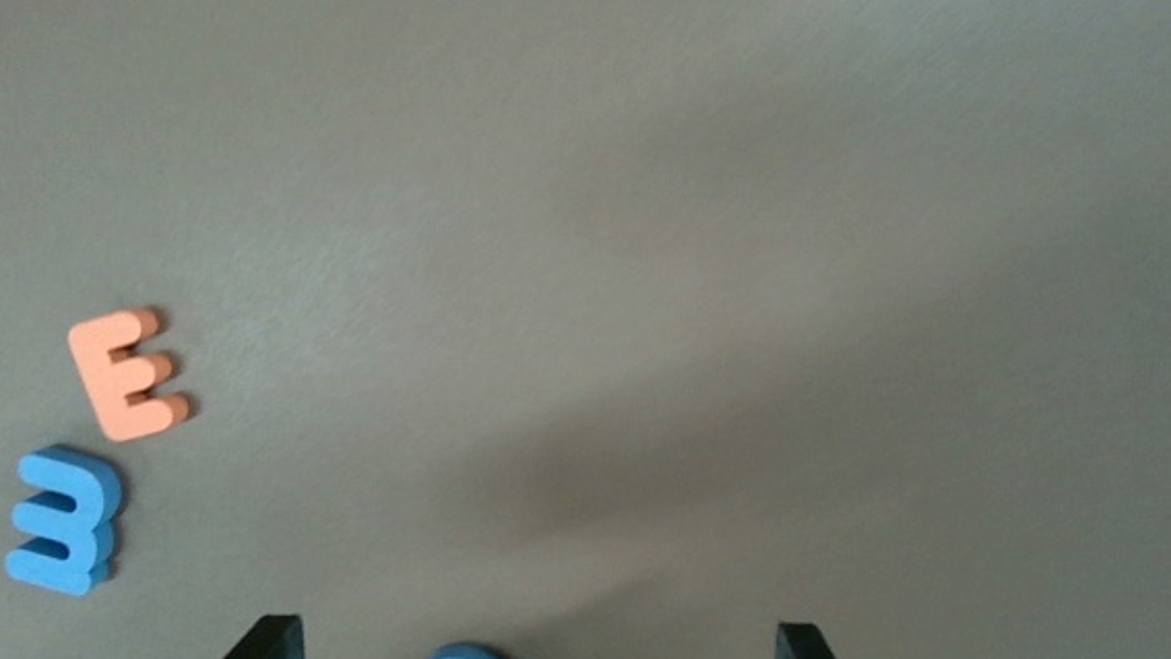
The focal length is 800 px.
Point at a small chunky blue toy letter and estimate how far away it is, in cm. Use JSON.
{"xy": [77, 505], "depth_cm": 21.0}
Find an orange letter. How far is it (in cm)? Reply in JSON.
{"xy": [118, 379], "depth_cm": 20.2}
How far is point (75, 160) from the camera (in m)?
0.20
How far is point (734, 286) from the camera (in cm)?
19.8
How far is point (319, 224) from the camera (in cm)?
20.1
